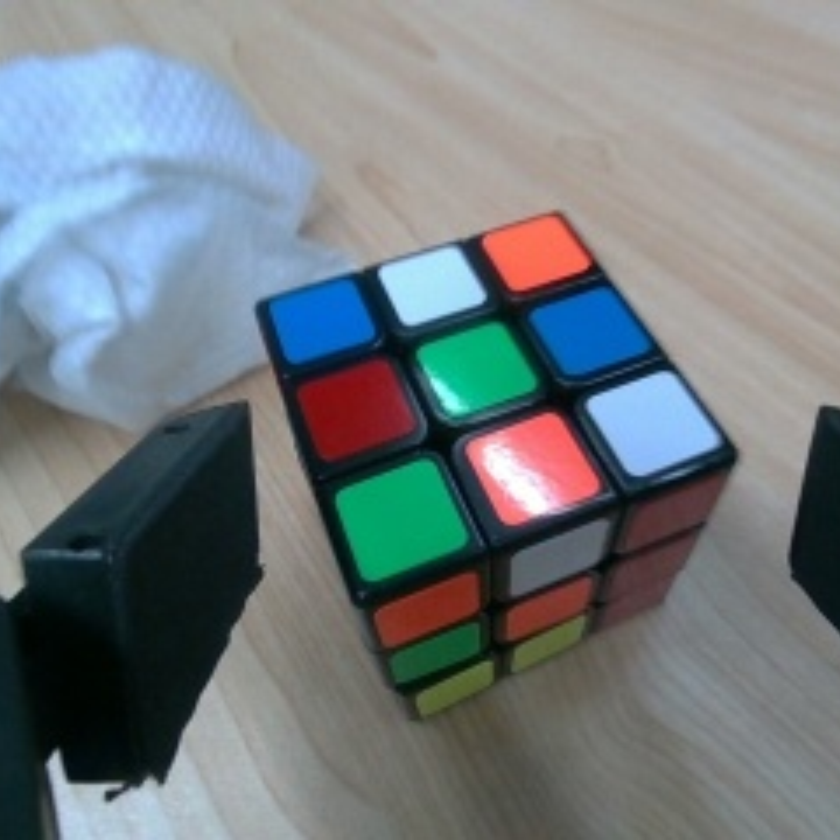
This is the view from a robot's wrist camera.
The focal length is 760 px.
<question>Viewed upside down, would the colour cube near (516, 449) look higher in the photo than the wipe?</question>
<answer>yes</answer>
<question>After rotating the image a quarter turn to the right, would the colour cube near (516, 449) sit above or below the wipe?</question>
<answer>below</answer>
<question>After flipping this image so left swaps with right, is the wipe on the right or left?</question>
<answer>right</answer>
